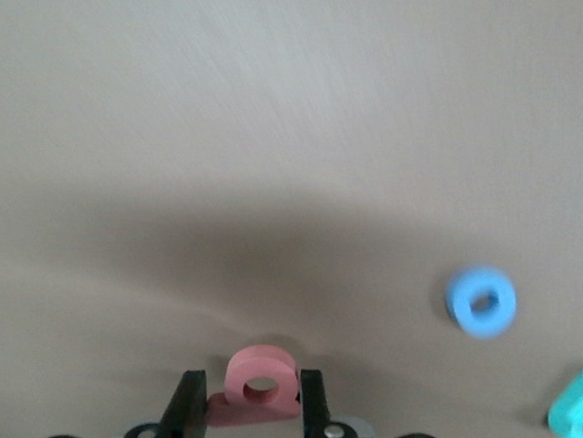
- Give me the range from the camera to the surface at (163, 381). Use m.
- Maybe 0.179 m.
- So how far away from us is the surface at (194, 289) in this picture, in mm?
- The depth is 174 mm.
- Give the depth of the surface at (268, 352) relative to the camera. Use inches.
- The depth is 5.8 in.
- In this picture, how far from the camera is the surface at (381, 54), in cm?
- About 16.5 cm.
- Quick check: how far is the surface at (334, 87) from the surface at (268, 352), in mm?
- About 95 mm.
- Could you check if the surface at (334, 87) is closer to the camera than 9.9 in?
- yes
